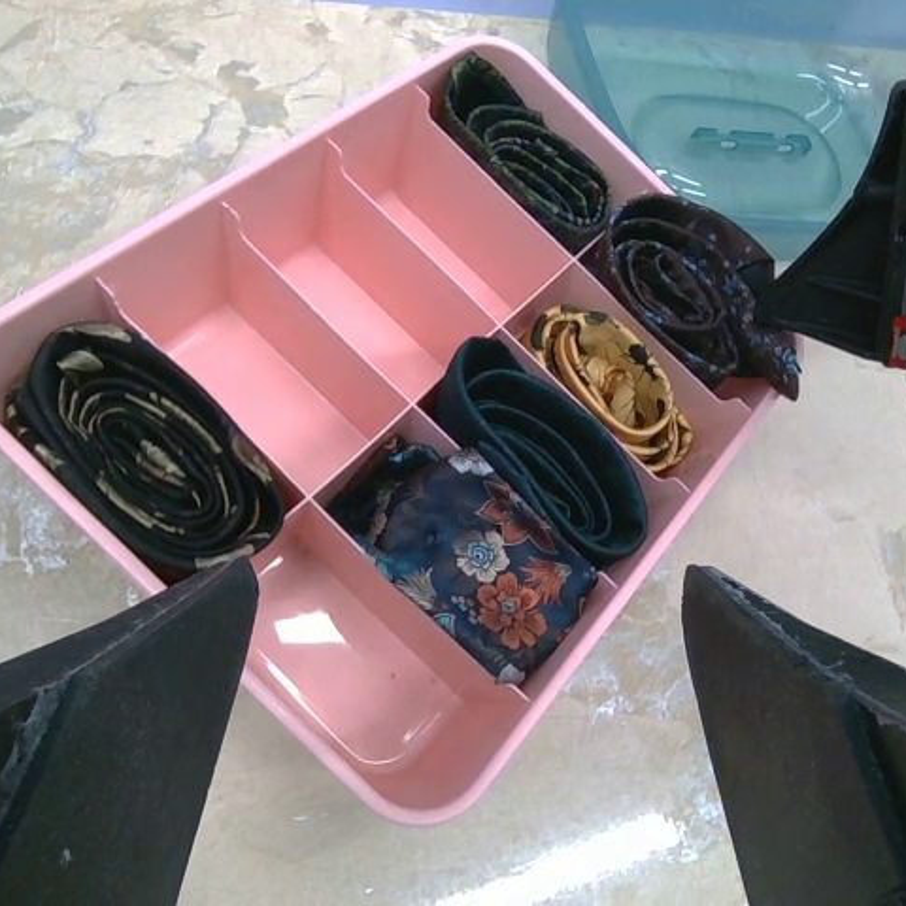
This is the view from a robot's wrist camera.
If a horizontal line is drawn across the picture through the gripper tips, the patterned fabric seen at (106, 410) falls above it.
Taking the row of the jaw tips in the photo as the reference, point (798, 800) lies below it.
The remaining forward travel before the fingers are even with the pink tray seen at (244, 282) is 8.2 inches.
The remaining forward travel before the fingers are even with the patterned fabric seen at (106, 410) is 4.6 inches.
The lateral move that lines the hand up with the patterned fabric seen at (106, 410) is 5.6 inches to the left.
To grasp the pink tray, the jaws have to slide left.
